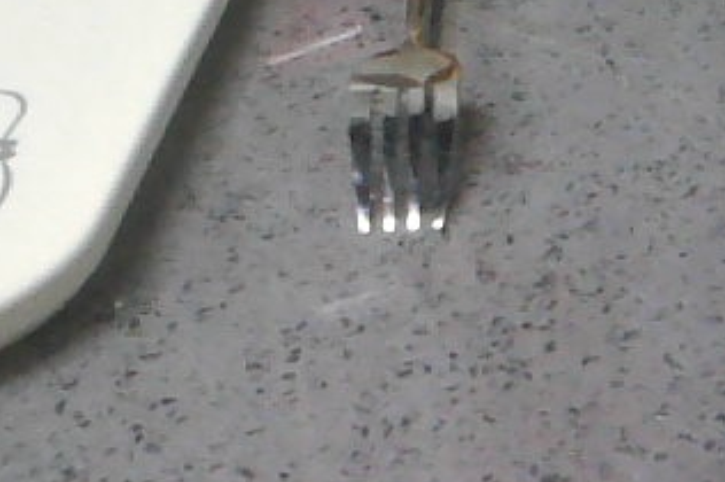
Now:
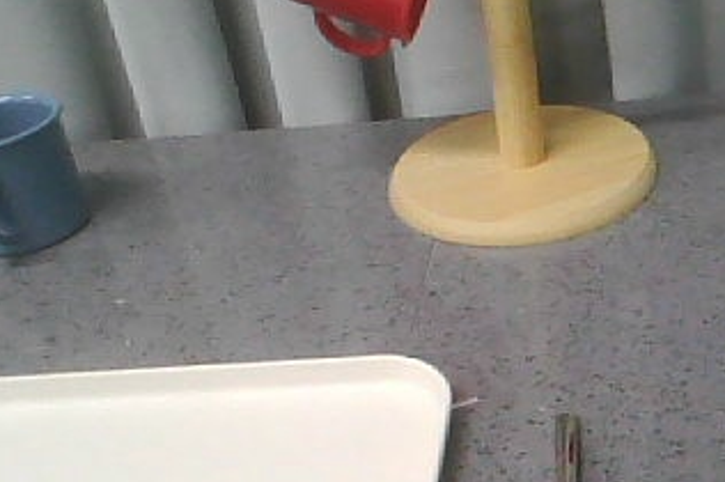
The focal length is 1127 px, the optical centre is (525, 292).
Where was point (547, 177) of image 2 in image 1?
out of view
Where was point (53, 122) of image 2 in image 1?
out of view
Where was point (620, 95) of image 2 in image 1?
out of view
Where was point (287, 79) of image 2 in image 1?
out of view
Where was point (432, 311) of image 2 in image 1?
out of view
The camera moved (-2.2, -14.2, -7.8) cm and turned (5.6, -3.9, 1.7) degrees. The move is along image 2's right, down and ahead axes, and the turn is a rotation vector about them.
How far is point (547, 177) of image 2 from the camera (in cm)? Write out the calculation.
Same point in image 1: out of view, so can't triangulate
Depth by eye ≈ 60.2 cm
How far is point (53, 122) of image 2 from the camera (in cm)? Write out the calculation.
Same point in image 1: out of view, so can't triangulate
Depth by eye ≈ 61.5 cm
